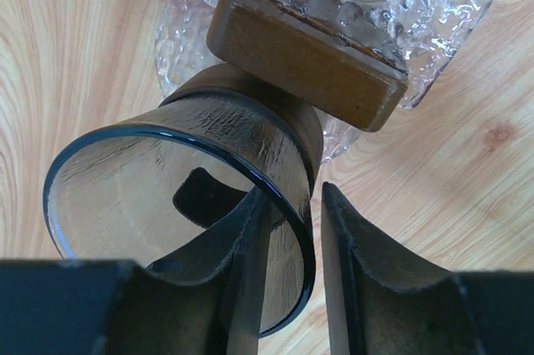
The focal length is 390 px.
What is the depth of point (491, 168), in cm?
20.7
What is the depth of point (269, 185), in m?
0.103
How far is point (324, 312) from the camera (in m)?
0.290
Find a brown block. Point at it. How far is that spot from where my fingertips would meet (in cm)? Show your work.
Where the fingertips would meet: pixel (295, 188), depth ≈ 14.9 cm
Brown block: pixel (276, 44), depth ≈ 10.8 cm
Forward = object depth − fingertip depth = 10.8 − 14.9 = -4.1 cm
Right of the fingertips ≈ -0.5 cm
Down from the fingertips ≈ -4.5 cm
Distance = √(forward² + right² + down²) = √((-4.1)² + (-0.5)² + (-4.5)²) = 6.1 cm
